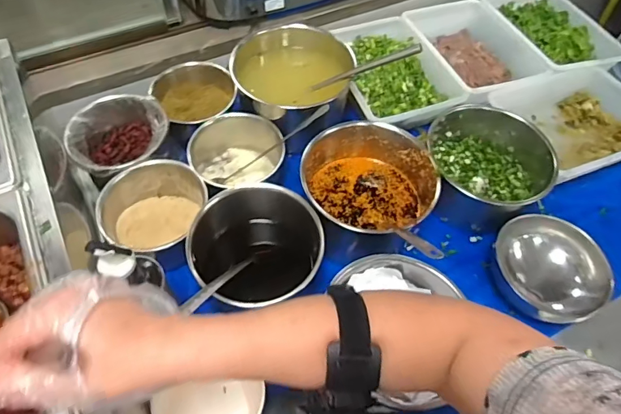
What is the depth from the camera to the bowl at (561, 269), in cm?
65.3
